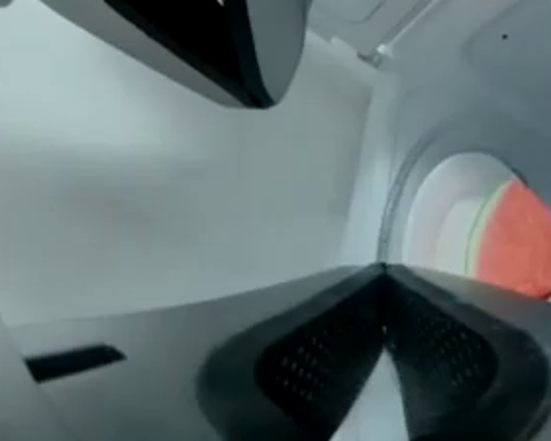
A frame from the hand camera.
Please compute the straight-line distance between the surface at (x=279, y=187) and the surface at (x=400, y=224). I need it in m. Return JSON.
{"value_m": 0.076}
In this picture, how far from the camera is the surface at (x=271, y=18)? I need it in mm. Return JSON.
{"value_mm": 69}
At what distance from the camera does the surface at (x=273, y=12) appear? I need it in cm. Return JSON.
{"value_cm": 6.7}
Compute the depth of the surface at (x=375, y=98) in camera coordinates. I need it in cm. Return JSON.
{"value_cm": 18.4}
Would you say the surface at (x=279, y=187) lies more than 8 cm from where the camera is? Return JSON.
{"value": true}
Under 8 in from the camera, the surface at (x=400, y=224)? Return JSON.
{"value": true}
